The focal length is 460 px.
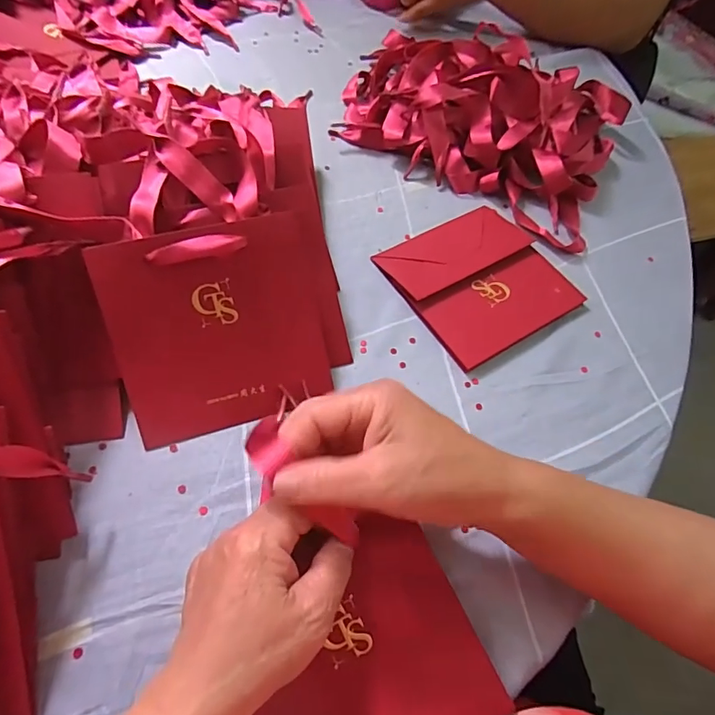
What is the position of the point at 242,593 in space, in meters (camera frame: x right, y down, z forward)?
(-0.054, 0.110, 0.216)

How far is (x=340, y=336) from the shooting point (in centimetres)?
36.0

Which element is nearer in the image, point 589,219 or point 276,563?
point 276,563

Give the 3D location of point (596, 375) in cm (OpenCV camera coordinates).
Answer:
(19.5, 1.5, 37.8)

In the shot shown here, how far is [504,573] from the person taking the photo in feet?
0.983

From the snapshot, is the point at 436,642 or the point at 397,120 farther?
the point at 397,120

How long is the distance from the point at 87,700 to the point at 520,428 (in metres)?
0.320

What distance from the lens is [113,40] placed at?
1.809ft

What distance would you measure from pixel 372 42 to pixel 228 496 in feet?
1.965

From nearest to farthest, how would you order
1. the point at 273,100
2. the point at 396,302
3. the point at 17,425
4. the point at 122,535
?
the point at 17,425 < the point at 122,535 < the point at 396,302 < the point at 273,100

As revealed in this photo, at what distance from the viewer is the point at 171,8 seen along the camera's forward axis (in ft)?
1.986

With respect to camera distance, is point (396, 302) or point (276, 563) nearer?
point (276, 563)

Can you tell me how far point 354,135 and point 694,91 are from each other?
4.359 feet

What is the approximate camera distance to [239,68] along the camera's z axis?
0.574 metres

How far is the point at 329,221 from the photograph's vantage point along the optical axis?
43.9 cm

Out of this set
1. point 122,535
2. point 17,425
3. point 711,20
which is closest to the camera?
point 17,425

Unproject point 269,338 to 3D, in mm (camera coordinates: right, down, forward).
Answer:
(-63, -14, 332)

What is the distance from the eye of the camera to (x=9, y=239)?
0.272 metres

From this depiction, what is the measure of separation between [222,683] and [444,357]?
0.261 m

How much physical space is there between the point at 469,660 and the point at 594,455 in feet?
0.567

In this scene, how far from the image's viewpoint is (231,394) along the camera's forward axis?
33.2 centimetres

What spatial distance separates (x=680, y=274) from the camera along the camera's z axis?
17.83 inches

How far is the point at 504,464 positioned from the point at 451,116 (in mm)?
394
